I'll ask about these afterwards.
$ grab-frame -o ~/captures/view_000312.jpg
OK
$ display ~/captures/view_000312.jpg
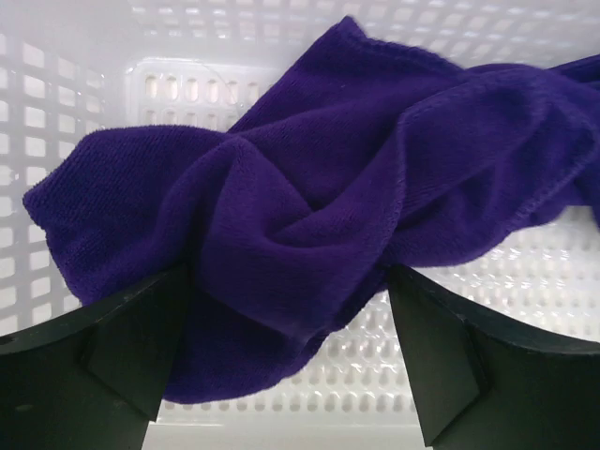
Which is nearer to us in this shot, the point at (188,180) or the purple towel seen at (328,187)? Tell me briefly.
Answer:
The point at (188,180), it seems.
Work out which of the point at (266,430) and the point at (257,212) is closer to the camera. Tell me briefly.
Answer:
The point at (257,212), by the look of it.
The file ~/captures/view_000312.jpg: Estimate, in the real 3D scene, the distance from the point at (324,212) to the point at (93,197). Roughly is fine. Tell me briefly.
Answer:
Roughly 8 cm in a straight line.
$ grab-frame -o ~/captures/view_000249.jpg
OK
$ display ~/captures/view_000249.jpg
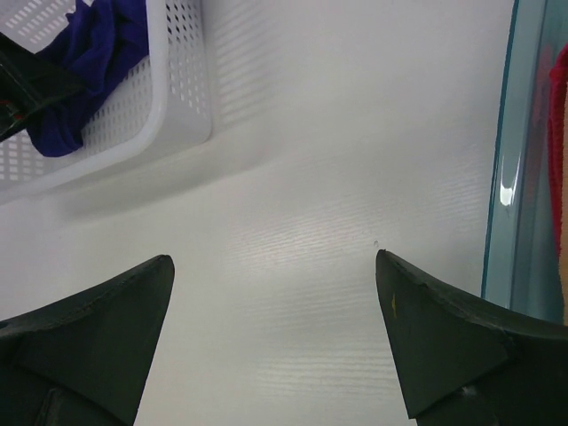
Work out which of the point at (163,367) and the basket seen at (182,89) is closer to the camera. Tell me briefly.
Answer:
The basket seen at (182,89), I think.
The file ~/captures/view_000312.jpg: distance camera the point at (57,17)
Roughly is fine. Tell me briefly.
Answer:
It's 13 cm away.
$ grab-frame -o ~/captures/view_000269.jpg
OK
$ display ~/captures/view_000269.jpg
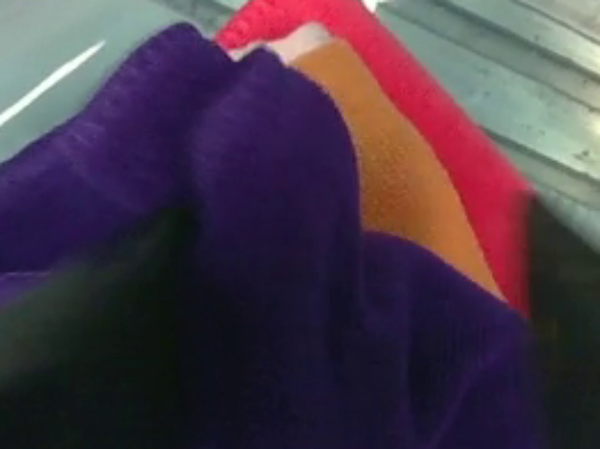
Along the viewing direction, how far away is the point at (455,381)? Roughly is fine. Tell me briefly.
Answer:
15 cm from the camera.
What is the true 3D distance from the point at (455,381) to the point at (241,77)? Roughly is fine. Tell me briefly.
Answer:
6 cm
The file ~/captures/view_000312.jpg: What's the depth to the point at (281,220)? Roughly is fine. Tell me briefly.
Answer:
Looks like 12 cm.
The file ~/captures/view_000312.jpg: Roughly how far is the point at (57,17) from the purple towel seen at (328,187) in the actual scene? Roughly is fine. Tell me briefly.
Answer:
11 cm or so.
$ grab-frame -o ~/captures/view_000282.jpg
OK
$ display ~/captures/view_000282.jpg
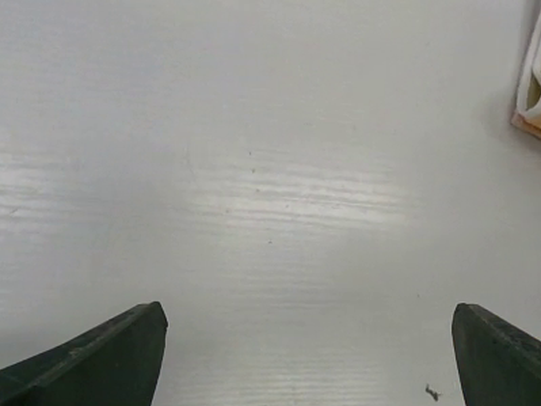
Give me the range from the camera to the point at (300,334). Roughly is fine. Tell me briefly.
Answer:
It's roughly 26 cm from the lens.
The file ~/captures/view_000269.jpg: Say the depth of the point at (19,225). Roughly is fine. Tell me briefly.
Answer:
Maybe 15 cm.
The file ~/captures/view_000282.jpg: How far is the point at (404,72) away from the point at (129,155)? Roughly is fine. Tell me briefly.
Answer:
Around 16 cm.
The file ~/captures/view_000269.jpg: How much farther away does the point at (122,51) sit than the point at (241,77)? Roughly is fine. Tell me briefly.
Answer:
11 cm farther.
